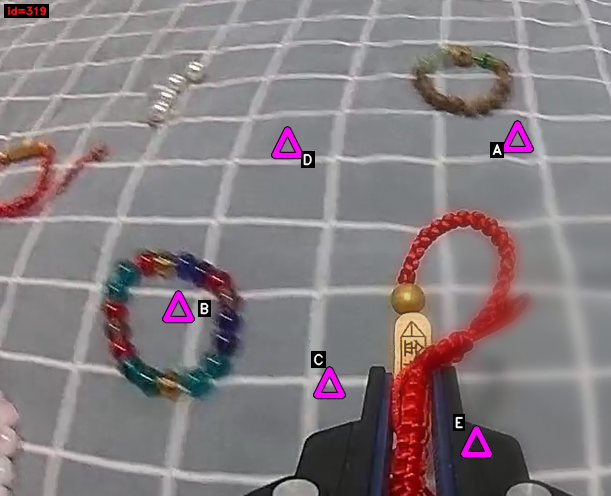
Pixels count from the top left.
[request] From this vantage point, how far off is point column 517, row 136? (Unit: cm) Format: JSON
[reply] {"answer_cm": 26.1}
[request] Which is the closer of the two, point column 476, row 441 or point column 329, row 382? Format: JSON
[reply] {"answer": "point column 476, row 441"}
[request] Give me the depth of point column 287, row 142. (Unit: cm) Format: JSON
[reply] {"answer_cm": 27.9}
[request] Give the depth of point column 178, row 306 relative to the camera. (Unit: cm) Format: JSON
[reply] {"answer_cm": 22.6}
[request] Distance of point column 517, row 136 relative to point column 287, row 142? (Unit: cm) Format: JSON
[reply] {"answer_cm": 11.5}
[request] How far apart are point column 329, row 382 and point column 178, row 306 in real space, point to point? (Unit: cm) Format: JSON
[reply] {"answer_cm": 7.0}
